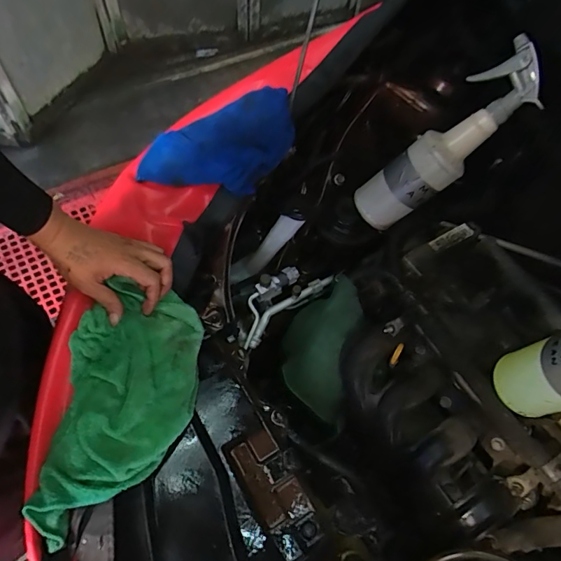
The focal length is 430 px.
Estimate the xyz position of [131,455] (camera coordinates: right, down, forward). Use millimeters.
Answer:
(-163, 192, 467)

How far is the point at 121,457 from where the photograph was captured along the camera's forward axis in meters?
0.462

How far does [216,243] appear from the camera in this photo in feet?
2.053

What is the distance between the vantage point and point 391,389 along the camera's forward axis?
60.1 cm

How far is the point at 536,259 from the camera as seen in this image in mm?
788

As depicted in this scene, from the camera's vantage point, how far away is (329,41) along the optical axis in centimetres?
62.5

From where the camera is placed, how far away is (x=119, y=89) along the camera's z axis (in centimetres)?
181.2

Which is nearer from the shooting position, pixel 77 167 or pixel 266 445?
pixel 266 445

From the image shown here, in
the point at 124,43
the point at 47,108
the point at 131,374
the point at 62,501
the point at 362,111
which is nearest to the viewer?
the point at 62,501

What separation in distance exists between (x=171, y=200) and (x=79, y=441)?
341 mm

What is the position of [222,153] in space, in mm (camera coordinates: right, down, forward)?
(-86, -187, 625)

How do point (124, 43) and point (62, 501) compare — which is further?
point (124, 43)

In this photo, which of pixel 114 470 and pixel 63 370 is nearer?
pixel 114 470

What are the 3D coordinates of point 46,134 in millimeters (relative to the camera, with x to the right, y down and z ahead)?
(-916, -571, 1666)

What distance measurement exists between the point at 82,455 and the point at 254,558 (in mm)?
221

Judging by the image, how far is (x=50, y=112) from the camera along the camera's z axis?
1673mm

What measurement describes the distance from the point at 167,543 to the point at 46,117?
1.714 meters

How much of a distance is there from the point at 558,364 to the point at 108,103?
74.32 inches

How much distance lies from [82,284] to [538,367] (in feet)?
1.763

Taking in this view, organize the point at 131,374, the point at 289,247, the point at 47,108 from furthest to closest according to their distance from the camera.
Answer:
the point at 47,108 → the point at 289,247 → the point at 131,374

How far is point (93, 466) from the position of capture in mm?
451

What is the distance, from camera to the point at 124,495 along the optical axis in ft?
1.498

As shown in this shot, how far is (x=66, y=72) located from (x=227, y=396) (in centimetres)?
171.6
